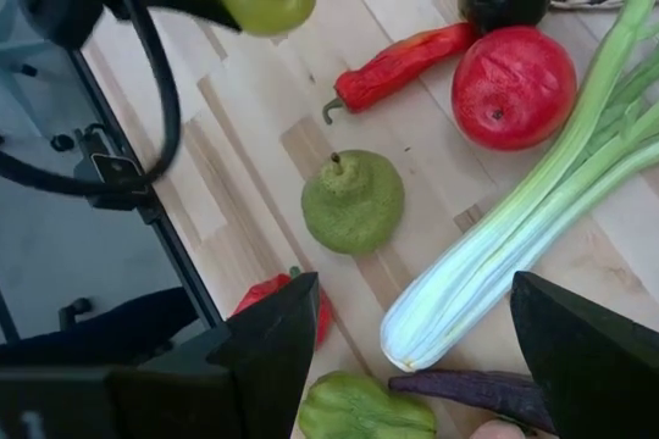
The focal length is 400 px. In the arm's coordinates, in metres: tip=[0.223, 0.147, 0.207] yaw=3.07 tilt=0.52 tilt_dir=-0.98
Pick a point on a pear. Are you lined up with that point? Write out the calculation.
Pear: at (353, 200)
Where the gripper would land: (478, 256)
Error right in the picture ≈ -0.078 m
Error up in the picture ≈ 0.038 m
Picture right, in the arm's axes = (cos(yaw), sin(yaw)) = (cos(3.07), sin(3.07)) = (-0.997, 0.072)
Picture up, in the arm's axes = (-sin(yaw), cos(yaw)) = (-0.072, -0.997)
Move = error right × picture right + error up × picture up = -0.078 × (-0.997, 0.072) + 0.038 × (-0.072, -0.997) = (0.075, -0.044) m
Target = tip + move = (0.223, 0.147) + (0.075, -0.044) = (0.298, 0.103) m
Length of the move = √(0.075² + (-0.044)²) = 0.087 m
Lined up (within 0.02 m)? 0.087 ≥ 0.02, so no
